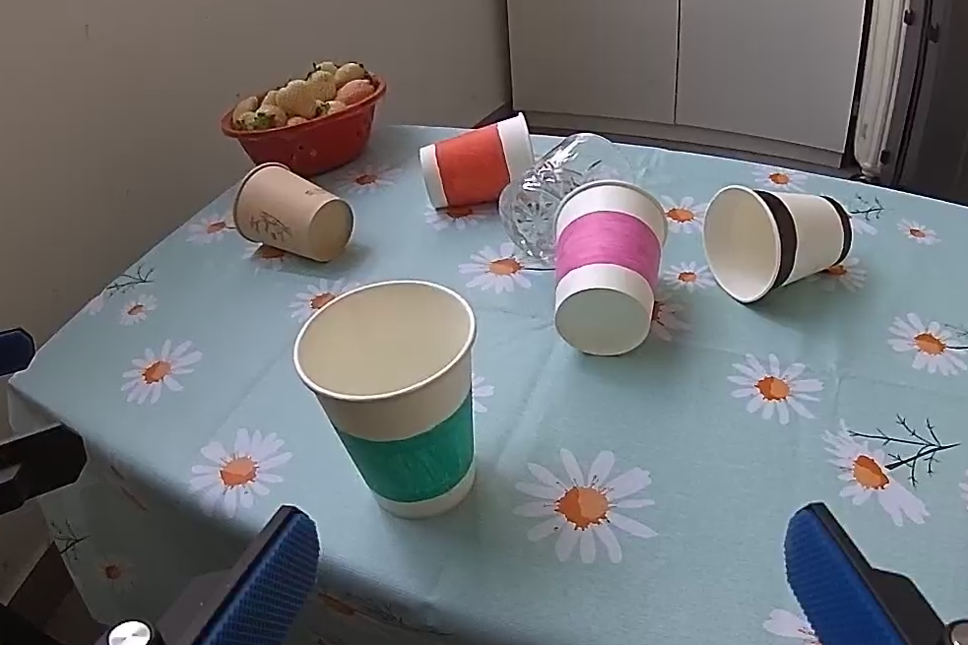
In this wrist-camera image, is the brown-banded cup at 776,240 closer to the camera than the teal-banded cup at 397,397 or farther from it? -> Farther
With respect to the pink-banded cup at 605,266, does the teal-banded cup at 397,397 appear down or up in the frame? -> Down
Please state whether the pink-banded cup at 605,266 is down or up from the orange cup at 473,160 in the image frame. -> Down
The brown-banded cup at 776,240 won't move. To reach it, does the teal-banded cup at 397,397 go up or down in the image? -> Up
